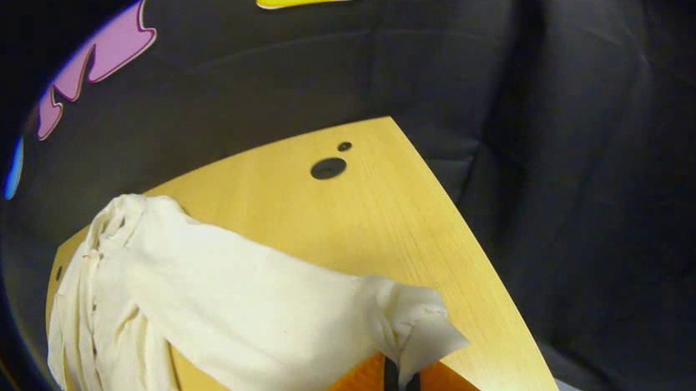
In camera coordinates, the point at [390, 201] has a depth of 33 cm.
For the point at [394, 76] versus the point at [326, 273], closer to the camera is the point at [326, 273].
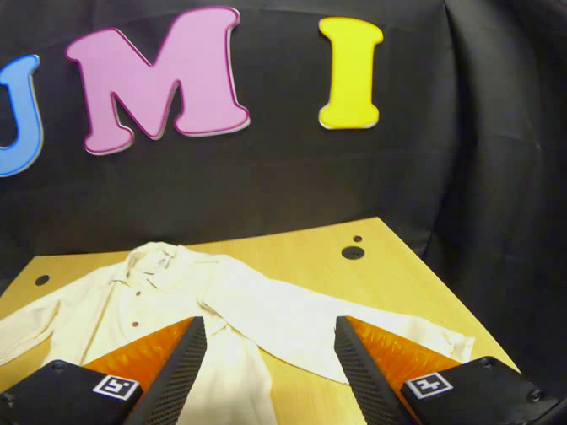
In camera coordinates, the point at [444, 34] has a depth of 49 cm.
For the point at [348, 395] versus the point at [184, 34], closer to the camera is the point at [348, 395].
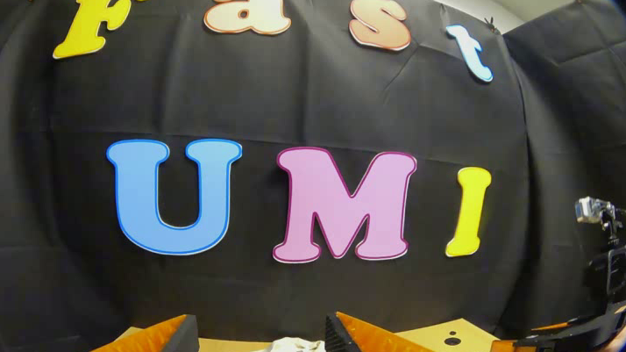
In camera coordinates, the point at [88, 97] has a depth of 54 cm.
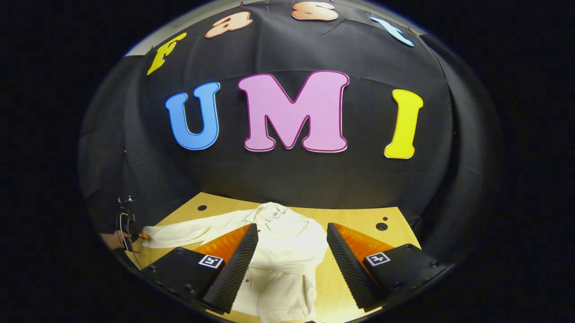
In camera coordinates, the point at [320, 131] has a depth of 45 cm.
